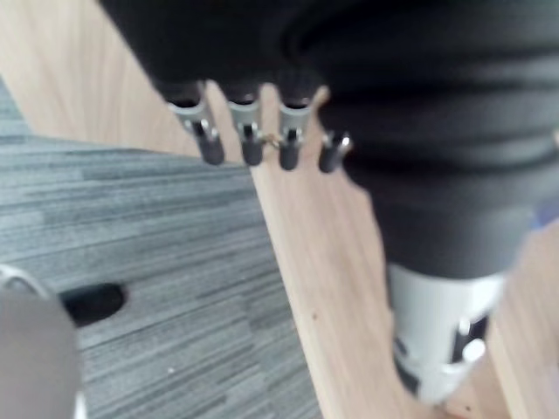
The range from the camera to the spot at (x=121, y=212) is 0.54 m.
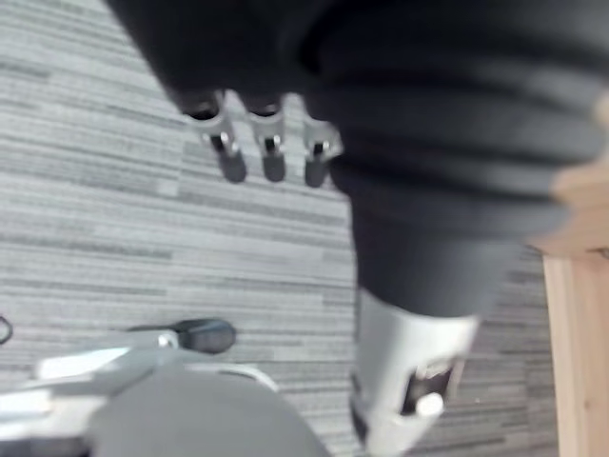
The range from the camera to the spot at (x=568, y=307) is 0.83 m.
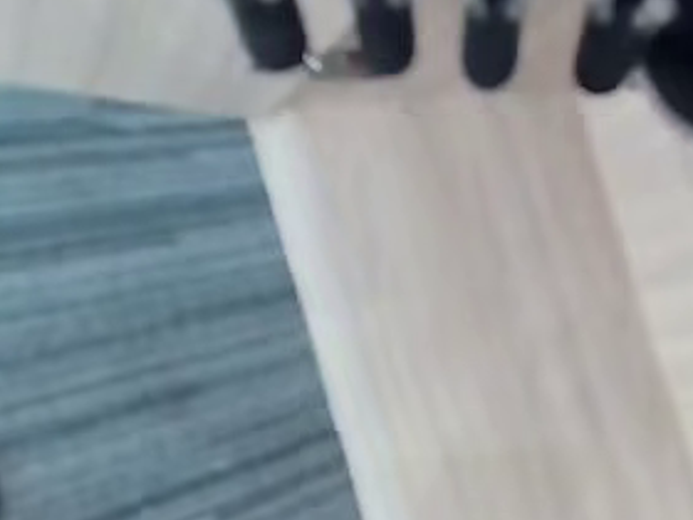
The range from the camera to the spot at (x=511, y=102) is 0.74 m.
